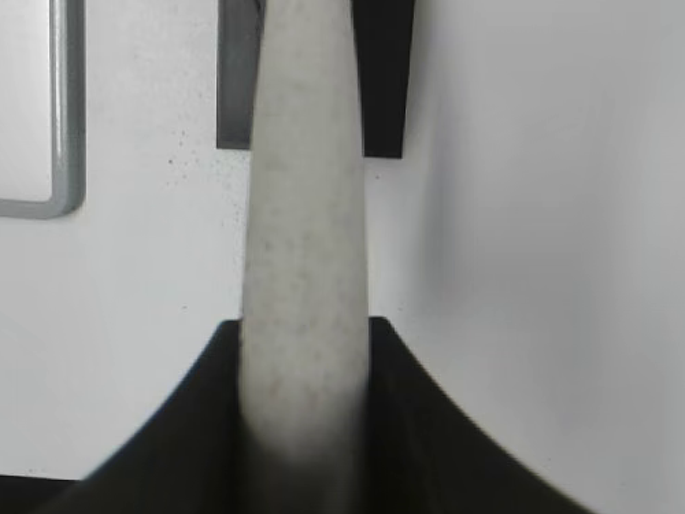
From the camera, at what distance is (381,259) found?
0.978ft

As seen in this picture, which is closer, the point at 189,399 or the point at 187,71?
the point at 189,399

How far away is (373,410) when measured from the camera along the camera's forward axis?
9.4cm

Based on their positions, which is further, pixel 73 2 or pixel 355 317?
pixel 73 2

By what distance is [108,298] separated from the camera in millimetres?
300

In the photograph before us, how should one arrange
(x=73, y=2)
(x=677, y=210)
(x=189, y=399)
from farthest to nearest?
(x=677, y=210), (x=73, y=2), (x=189, y=399)

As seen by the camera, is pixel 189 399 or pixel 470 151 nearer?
pixel 189 399

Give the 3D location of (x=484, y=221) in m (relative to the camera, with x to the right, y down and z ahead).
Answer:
(0.061, -0.016, 0.295)

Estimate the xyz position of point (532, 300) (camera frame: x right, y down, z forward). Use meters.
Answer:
(0.084, 0.019, 0.304)

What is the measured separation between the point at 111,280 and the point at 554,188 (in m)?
0.20

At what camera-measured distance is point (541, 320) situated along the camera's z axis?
1.007 feet

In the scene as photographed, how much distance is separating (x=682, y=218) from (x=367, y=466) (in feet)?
0.82

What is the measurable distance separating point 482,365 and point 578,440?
5.9 cm

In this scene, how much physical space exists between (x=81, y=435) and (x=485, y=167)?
222mm

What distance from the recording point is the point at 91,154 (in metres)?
0.28

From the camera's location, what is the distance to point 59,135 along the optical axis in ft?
0.90

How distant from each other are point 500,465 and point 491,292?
0.23 m

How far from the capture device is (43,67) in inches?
10.52

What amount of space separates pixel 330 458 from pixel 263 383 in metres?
0.01

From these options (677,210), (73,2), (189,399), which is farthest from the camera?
(677,210)

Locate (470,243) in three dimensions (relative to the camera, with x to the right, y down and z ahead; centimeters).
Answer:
(5.6, -0.6, 29.7)

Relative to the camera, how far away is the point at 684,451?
0.33 metres

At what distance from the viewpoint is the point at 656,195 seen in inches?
11.54
